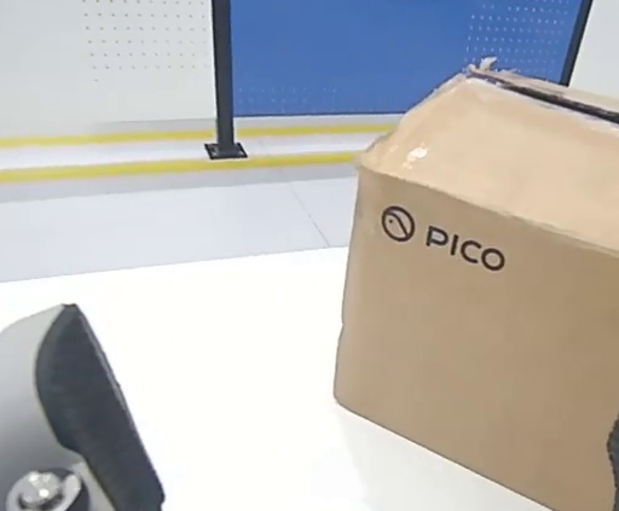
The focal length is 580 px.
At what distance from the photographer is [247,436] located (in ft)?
1.13

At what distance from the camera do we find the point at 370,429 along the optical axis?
0.35m

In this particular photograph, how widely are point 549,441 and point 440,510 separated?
0.233 feet

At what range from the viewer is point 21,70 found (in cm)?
196.0

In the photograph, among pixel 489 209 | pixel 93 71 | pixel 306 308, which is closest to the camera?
pixel 489 209

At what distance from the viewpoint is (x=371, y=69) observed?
230.4 centimetres

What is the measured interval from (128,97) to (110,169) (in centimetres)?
26.4

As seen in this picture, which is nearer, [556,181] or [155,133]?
[556,181]

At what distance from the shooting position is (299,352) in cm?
41.3

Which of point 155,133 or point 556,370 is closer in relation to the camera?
point 556,370

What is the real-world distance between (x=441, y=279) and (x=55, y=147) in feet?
6.84

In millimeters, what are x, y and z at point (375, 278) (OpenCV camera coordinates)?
(35, 12, 304)

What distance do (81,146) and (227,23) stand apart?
2.173ft

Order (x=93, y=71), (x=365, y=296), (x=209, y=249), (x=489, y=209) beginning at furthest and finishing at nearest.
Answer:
1. (x=93, y=71)
2. (x=209, y=249)
3. (x=365, y=296)
4. (x=489, y=209)

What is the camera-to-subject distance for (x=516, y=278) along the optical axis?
26.0cm

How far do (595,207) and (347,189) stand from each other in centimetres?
183.3

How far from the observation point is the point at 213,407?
36.3 centimetres

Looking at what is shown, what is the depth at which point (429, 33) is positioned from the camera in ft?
7.51

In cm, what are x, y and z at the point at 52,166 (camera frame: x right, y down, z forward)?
(-84.4, -29.2, 201.0)

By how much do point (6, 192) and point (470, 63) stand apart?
5.839 feet

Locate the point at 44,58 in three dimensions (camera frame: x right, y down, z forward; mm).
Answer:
(-840, -622, 1964)

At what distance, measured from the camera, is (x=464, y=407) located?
30.7 cm

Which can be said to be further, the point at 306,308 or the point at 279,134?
the point at 279,134
